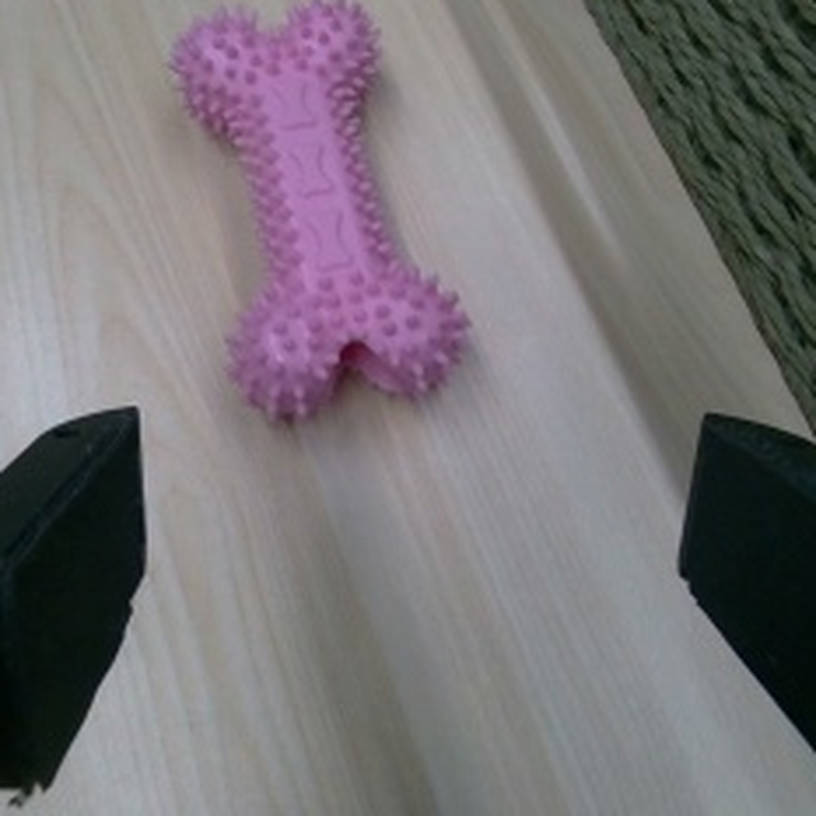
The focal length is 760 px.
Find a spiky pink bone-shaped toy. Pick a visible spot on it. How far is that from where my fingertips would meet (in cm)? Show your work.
Where the fingertips would meet: pixel (398, 439), depth: about 11.2 cm
Spiky pink bone-shaped toy: pixel (348, 309), depth: about 17.9 cm
Forward = object depth - fingertip depth = 17.9 - 11.2 = 6.7 cm
Right of the fingertips: about -0.6 cm
Down from the fingertips: about -2.7 cm
Straight-line distance = sqrt(forward^2 + right^2 + down^2) = sqrt(6.7^2 + (-0.6)^2 + (-2.7)^2) = 7.2 cm
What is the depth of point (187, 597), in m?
0.185
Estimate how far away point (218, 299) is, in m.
0.209
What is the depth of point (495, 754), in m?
0.175
